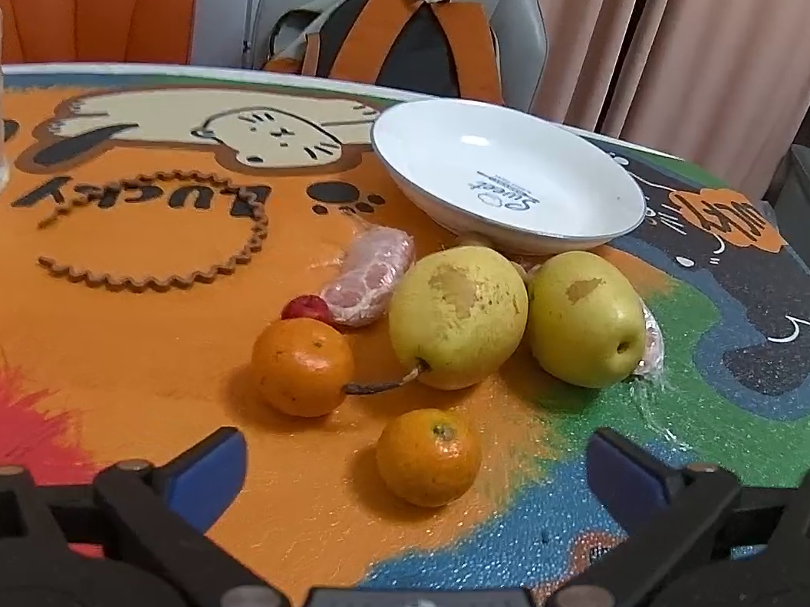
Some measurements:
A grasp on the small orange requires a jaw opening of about four centimetres.
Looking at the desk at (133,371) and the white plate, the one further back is the white plate.
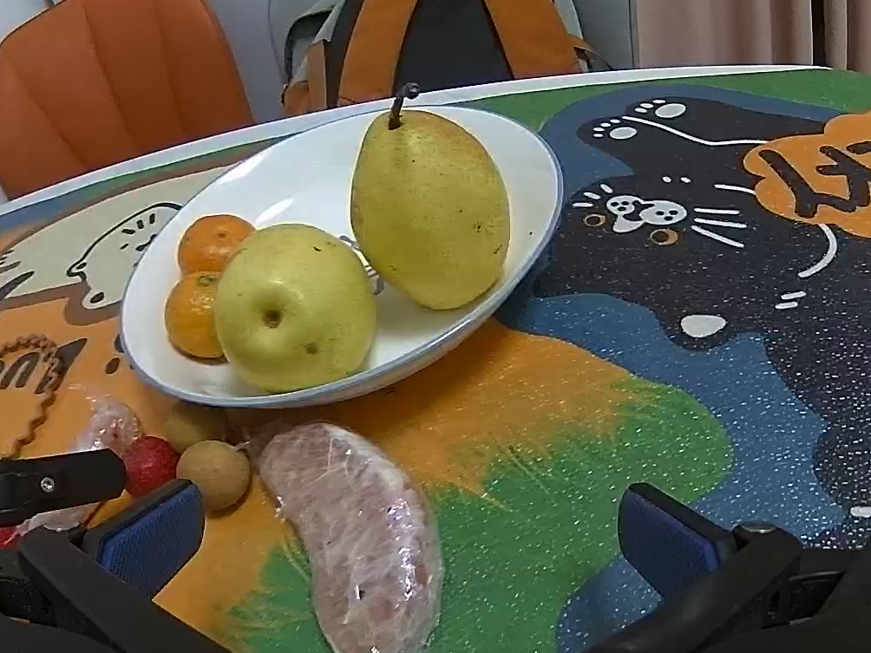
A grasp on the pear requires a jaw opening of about seven centimetres.
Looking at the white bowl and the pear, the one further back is the white bowl.
